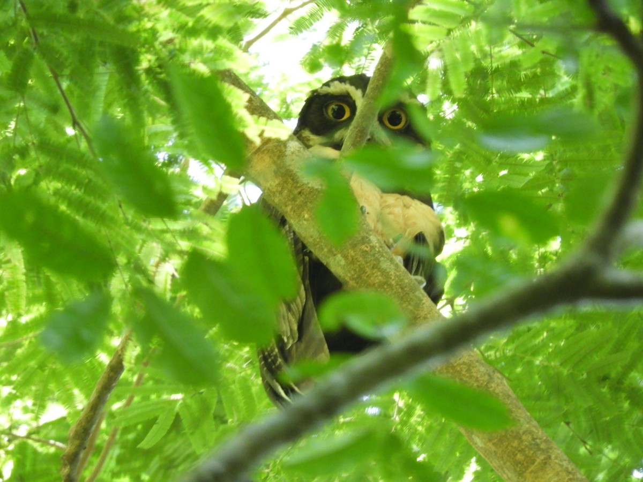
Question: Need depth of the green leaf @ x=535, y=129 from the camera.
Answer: The depth is 60.3 cm.

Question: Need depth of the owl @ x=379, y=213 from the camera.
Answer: The depth is 110.7 cm.

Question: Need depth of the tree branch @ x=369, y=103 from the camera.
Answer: The depth is 100.8 cm.

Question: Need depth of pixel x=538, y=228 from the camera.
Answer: The depth is 60.0 cm.

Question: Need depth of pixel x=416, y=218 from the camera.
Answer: The depth is 118.4 cm.

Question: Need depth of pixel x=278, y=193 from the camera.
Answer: The depth is 98.0 cm.

